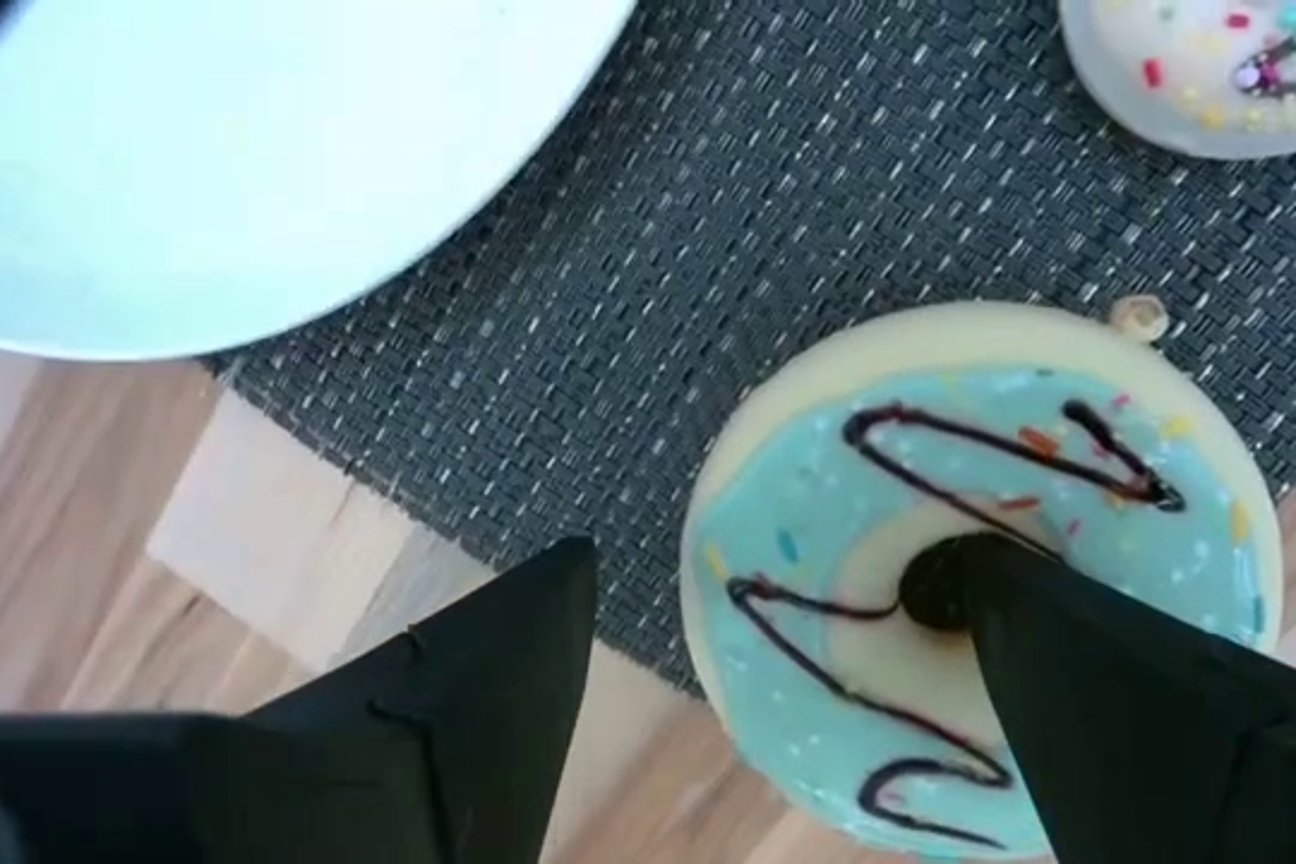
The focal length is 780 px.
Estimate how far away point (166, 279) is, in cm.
11.7
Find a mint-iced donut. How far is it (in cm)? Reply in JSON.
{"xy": [997, 490], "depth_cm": 9.9}
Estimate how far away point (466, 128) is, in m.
0.11
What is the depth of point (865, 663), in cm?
10.8
